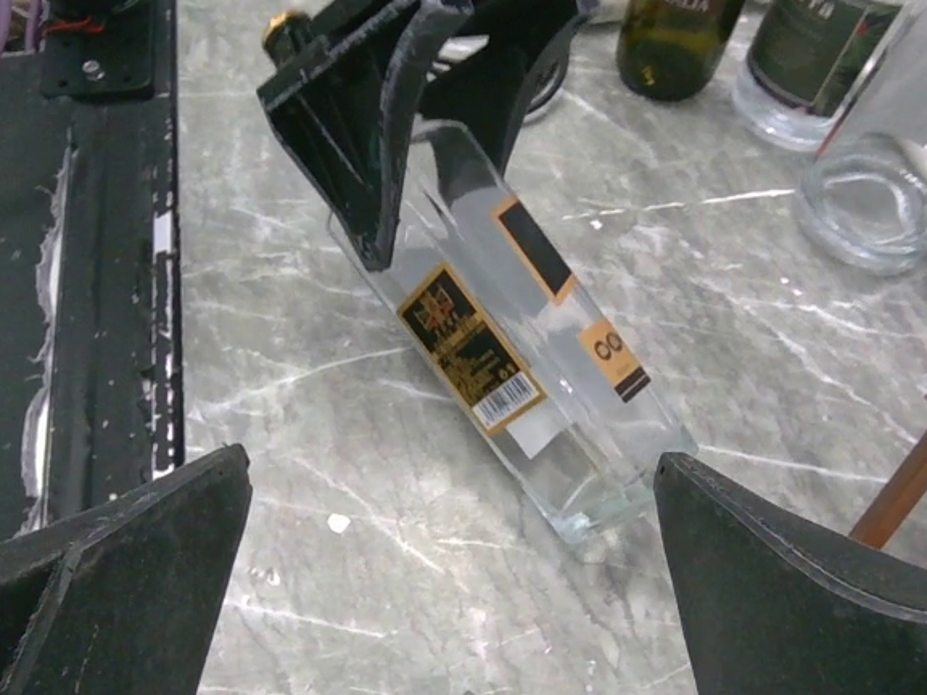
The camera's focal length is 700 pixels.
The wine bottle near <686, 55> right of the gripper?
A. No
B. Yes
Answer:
B.
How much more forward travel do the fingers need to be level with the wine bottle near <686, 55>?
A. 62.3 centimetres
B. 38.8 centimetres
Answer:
B.
